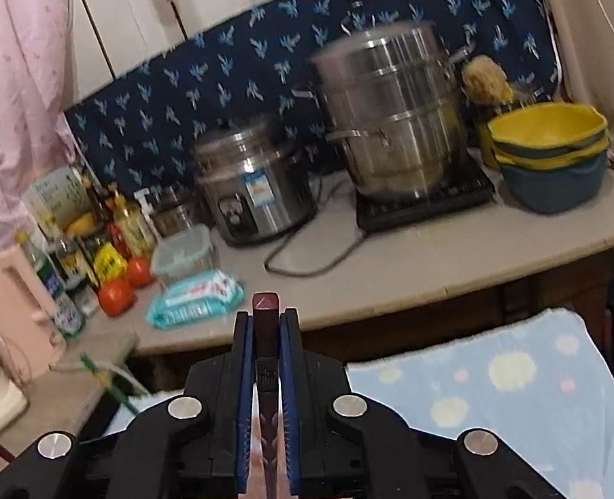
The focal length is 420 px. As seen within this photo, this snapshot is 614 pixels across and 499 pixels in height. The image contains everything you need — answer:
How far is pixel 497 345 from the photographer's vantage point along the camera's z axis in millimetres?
509

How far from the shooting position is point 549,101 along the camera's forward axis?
868mm

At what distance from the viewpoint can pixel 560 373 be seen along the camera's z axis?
42.6 centimetres

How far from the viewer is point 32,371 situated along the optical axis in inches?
27.02

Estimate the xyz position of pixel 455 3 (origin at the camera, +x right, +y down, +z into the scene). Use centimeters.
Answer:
(40.1, -62.3, 90.6)

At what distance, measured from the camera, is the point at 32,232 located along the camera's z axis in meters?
1.022

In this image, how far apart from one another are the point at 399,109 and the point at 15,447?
887mm

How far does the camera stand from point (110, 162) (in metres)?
1.248

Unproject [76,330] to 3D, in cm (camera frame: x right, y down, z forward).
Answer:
(-53.8, 20.1, 87.7)

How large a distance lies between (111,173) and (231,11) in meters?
0.651

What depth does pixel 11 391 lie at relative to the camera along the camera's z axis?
0.616m

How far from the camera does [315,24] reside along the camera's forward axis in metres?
0.975

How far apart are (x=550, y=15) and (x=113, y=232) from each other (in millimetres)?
1306

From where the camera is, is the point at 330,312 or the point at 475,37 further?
the point at 475,37

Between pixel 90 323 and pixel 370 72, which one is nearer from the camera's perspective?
pixel 370 72

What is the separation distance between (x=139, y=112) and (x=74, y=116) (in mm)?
251

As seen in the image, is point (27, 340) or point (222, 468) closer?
point (222, 468)

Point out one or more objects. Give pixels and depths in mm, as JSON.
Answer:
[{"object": "light blue spotted cloth", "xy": [524, 417], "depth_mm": 398}]
